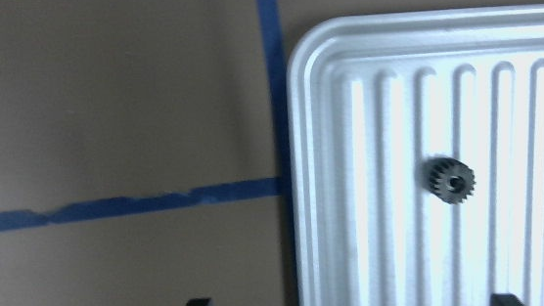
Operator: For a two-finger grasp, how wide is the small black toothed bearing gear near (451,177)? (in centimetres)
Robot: Around 2.2 cm.
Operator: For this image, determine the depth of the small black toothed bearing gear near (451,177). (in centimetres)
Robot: Around 22.4 cm.
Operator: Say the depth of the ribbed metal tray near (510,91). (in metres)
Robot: Around 0.231 m.
